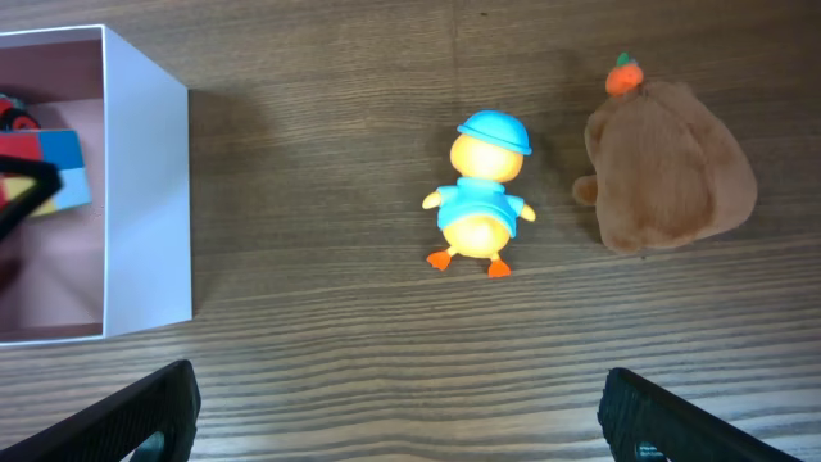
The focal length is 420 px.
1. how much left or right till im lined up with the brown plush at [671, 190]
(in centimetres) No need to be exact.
right: 15 centimeters
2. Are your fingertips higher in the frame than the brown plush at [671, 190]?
no
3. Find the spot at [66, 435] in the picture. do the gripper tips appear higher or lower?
higher
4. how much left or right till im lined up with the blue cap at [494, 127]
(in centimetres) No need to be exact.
right: 6 centimeters
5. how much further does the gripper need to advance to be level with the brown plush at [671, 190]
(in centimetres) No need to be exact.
about 16 centimeters
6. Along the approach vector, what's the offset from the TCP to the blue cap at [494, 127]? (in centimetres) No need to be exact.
about 21 centimeters
